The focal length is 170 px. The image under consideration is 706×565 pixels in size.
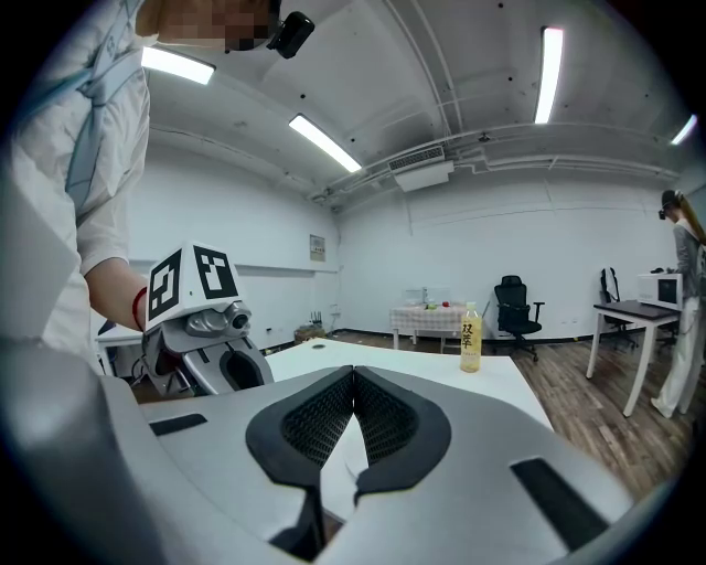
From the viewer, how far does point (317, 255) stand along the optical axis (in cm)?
343.0

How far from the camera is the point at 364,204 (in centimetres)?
359.7

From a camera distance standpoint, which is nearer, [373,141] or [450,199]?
[373,141]

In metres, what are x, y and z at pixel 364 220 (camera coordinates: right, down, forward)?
(0.238, -1.394, 3.597)

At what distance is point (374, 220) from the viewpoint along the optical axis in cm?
345.6

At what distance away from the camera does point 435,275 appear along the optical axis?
9.028 ft

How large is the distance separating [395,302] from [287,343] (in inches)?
85.43

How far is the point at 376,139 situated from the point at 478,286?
2.869 meters

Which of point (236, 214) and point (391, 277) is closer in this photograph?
point (236, 214)

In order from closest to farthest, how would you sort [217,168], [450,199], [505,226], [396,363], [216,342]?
[216,342], [396,363], [217,168], [505,226], [450,199]

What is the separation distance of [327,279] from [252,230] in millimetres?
1858

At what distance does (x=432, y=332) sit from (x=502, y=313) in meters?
1.164

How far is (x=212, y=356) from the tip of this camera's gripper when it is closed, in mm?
121

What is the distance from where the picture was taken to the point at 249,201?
87.91 inches

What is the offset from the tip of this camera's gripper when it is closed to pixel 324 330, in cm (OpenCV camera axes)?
(-60.2, 95.7, 328.3)

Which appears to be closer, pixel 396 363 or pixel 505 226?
pixel 396 363

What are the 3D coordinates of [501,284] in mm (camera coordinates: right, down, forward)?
(2114, 26, 1935)

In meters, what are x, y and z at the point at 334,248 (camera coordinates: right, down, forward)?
(-0.453, -0.793, 3.881)

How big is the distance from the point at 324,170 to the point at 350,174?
24.29 inches

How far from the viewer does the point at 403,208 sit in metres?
3.093

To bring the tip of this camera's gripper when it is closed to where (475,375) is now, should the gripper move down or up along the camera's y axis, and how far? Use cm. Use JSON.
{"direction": "down", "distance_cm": 21.7}

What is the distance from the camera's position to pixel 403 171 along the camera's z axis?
2.355m

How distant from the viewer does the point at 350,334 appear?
3.552 meters

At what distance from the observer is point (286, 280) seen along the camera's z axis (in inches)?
112.44

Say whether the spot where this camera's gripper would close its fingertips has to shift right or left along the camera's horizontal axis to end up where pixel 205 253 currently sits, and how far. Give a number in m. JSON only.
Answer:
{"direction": "left", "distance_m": 0.137}

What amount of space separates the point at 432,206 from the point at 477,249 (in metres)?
1.106

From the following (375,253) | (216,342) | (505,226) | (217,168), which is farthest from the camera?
(375,253)
